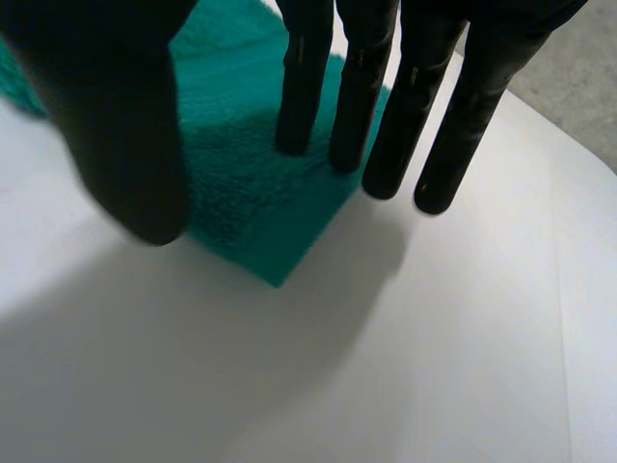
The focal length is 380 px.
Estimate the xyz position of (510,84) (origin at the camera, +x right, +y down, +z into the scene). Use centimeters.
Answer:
(29.1, -20.4, 53.4)

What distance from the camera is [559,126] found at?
535 millimetres

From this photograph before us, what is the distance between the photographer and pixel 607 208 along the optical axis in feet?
1.276

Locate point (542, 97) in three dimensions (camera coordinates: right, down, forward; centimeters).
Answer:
(33.2, -18.3, 52.6)

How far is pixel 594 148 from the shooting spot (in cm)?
52.8

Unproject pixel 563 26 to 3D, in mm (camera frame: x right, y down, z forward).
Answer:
(329, -257, 479)

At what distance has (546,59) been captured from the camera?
503 millimetres

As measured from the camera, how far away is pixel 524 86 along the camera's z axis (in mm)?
529

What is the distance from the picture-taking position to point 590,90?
49.9 centimetres

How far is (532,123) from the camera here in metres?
0.470

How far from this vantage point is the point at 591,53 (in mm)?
479

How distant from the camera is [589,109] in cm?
51.0
